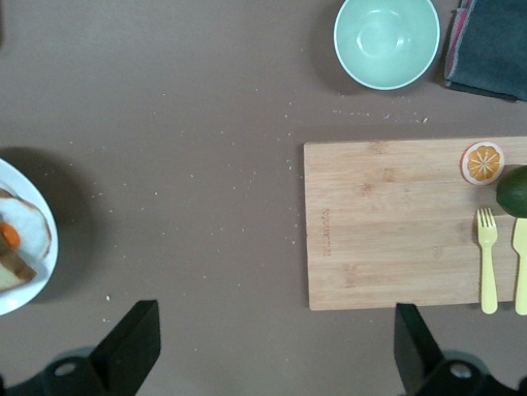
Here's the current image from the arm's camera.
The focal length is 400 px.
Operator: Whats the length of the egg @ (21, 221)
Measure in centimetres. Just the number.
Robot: 8.8
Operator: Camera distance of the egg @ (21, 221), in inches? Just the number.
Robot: 20.2
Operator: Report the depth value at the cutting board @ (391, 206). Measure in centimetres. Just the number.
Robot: 53.0
